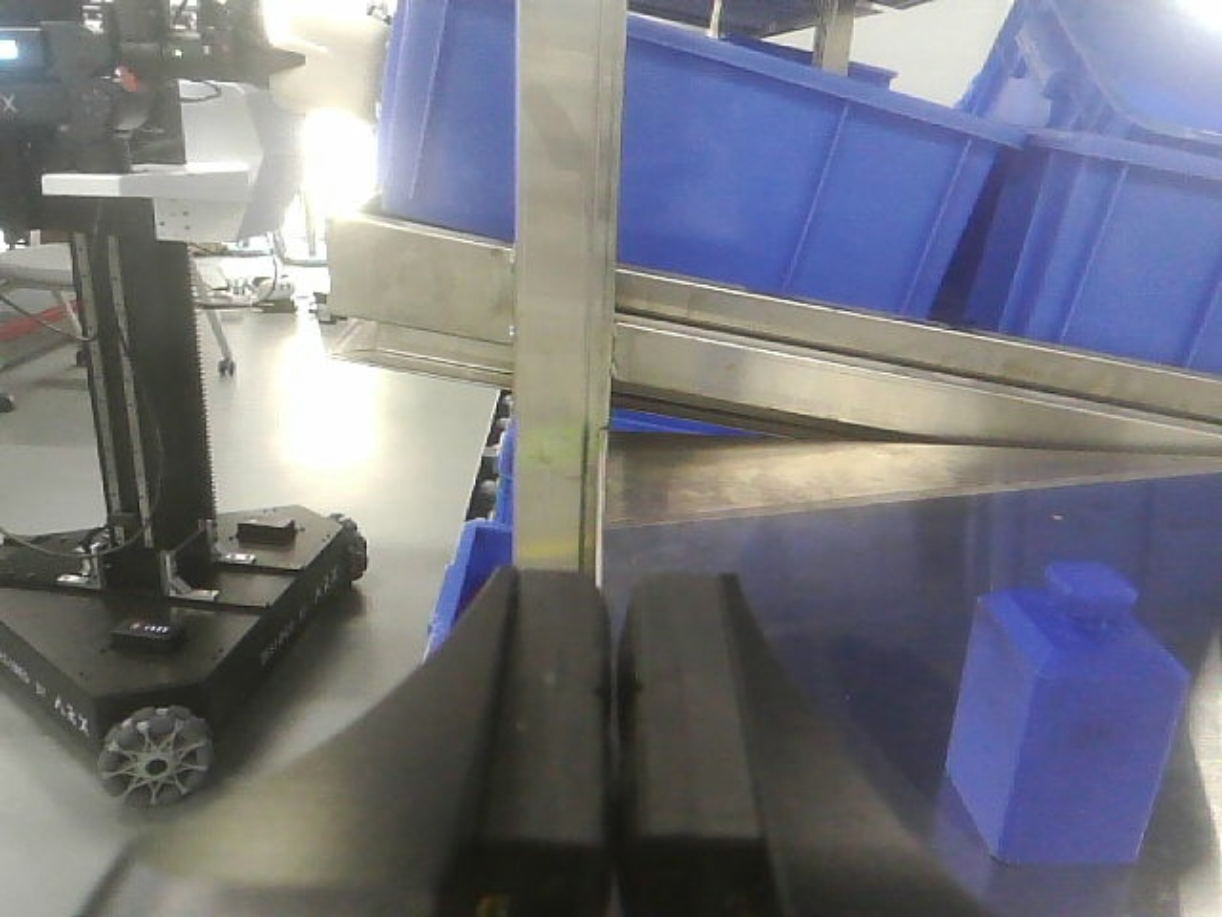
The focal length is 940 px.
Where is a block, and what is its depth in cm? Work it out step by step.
Position in the image: (1060, 719)
Edges: (1040, 863), (1098, 565)
Apparent size = √((1098 − 1040)² + (863 − 565)²) = 304 px
Physical size ≈ 9.0 cm
Distance from the camera = focal length × physical size / apparent size = 940 × 9.0 / 304 = 27.8 cm
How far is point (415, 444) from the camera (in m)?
2.60
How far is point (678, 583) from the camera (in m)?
0.11
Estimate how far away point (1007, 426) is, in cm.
64.6
